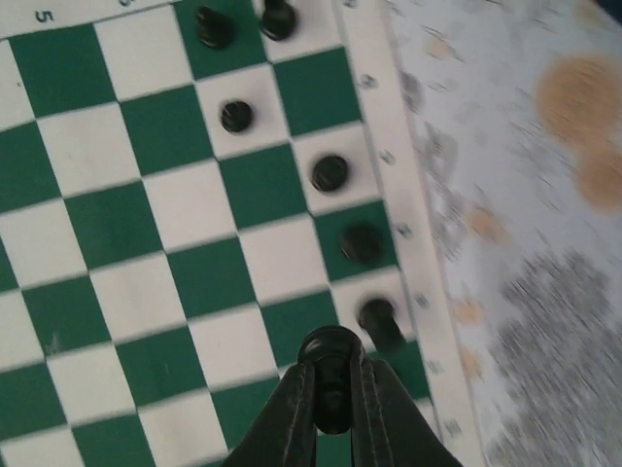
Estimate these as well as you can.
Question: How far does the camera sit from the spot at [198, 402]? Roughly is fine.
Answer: I'd estimate 22 cm.

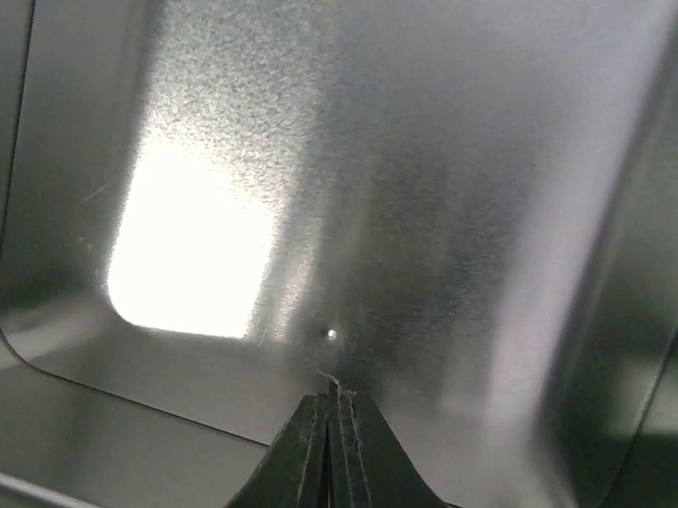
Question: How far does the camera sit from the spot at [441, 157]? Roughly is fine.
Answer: I'd estimate 11 cm.

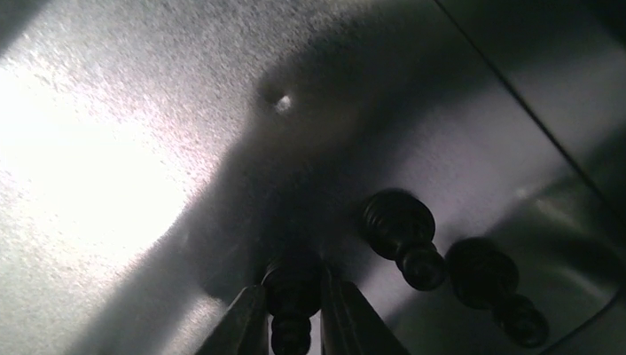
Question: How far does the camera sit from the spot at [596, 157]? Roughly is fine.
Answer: I'd estimate 9 cm.

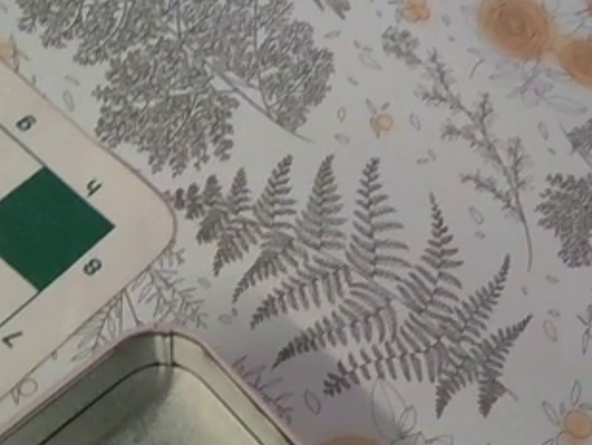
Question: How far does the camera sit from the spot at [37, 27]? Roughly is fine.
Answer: I'd estimate 36 cm.

